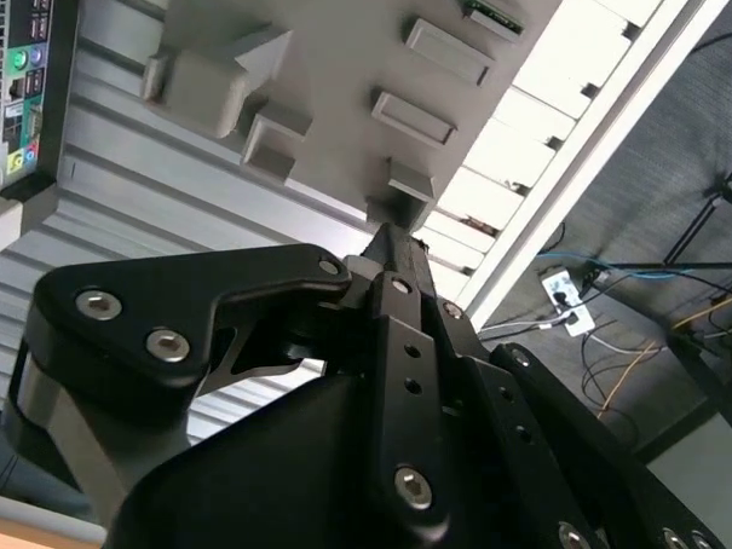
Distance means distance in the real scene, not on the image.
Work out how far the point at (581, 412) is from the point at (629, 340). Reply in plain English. Somewhere around 153.9 cm.
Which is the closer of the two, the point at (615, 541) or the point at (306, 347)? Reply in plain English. The point at (615, 541) is closest.
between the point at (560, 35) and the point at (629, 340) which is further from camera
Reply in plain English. The more distant is the point at (629, 340).
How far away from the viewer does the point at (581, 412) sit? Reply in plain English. That's 10.8 cm.
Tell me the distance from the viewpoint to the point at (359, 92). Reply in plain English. Approximately 32.0 cm.
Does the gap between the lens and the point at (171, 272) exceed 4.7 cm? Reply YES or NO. YES
